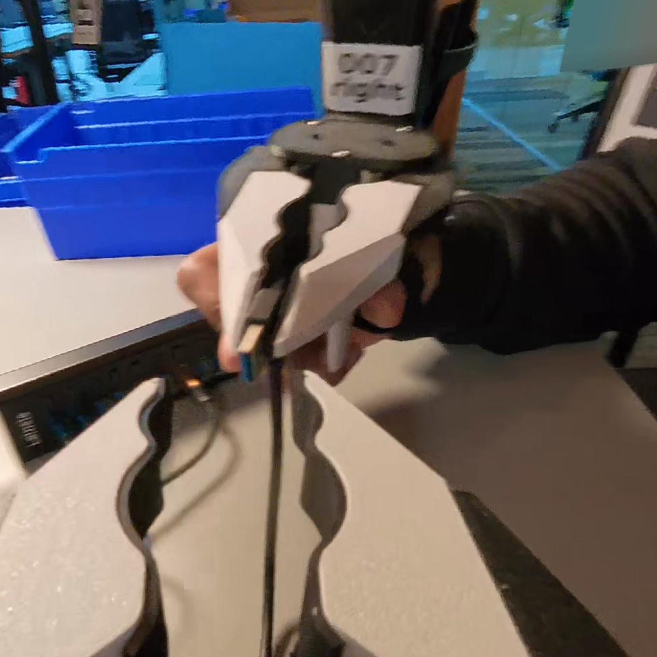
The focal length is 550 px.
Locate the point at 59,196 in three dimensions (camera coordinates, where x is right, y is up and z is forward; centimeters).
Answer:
(-24.8, 11.7, 49.8)

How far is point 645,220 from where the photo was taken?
1.252 ft

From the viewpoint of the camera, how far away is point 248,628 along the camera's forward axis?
0.211m

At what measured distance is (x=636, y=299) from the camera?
38.8 cm

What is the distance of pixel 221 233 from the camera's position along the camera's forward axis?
0.674 feet

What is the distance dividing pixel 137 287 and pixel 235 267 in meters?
0.332

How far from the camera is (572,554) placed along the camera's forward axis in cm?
26.1

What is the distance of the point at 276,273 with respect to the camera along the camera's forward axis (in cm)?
19.8

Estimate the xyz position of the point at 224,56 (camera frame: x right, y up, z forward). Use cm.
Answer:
(-16.7, 38.3, 88.3)

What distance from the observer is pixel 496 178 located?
3708mm

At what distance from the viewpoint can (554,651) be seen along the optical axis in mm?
68

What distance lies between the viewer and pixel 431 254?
0.274 meters

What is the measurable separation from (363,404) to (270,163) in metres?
0.162

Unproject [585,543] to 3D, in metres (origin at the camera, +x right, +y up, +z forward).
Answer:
(0.116, -0.103, 0.266)
